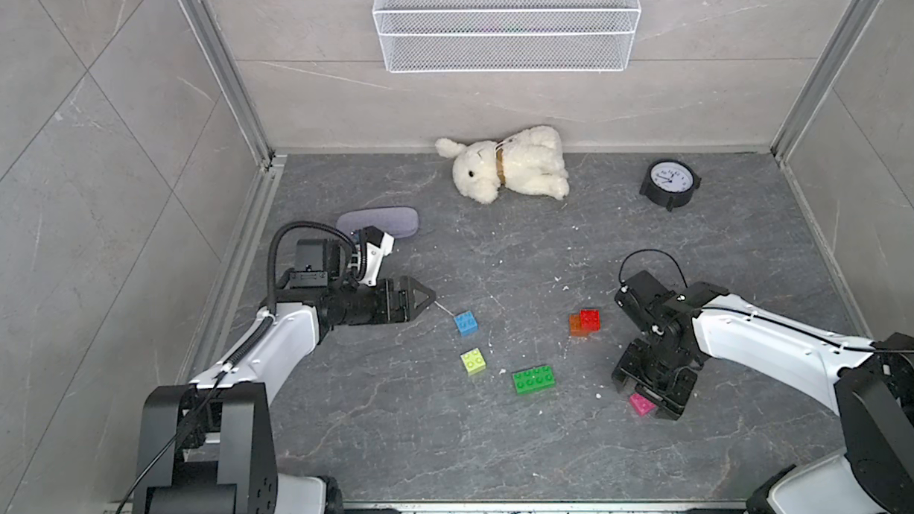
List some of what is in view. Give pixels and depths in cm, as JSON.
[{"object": "black round clock", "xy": [669, 184], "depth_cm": 113.6}, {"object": "white plush dog toy", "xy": [530, 158], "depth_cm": 107.7}, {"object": "lime lego brick", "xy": [474, 360], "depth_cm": 90.1}]
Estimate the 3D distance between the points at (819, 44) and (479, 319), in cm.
84.4
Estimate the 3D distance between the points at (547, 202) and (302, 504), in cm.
70.6
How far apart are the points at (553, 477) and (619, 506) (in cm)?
10.0
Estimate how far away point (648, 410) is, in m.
0.854
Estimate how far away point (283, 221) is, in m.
1.115
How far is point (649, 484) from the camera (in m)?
0.800
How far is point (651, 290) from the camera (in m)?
0.736
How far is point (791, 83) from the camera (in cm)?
112.6
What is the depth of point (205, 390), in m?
0.465
